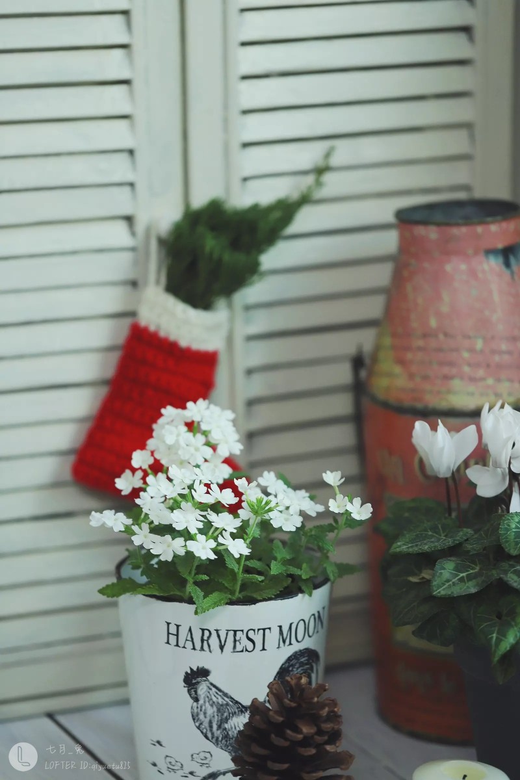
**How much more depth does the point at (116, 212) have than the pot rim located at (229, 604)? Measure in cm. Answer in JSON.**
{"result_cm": 13.2}

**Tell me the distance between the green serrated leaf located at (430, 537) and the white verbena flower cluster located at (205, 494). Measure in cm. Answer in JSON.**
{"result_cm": 13.6}

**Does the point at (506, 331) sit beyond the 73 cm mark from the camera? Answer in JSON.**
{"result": true}

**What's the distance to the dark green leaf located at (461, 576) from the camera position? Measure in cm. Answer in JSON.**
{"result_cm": 84.6}

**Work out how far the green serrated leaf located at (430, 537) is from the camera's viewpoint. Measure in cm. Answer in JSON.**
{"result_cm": 87.0}

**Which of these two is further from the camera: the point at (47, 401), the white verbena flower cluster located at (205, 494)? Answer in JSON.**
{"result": "point at (47, 401)"}

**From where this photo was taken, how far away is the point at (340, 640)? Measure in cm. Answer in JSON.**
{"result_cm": 110.0}

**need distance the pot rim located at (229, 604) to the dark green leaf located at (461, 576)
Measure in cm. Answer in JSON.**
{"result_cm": 13.8}

